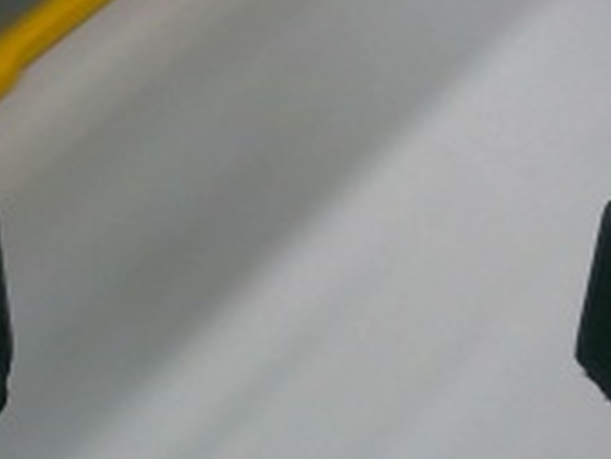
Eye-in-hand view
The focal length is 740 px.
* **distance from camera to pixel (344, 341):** 0.33 m
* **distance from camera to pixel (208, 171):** 0.34 m
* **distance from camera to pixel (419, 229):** 0.35 m
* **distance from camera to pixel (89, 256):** 0.32 m
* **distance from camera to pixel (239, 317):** 0.33 m
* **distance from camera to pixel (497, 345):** 0.34 m
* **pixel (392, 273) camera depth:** 0.34 m
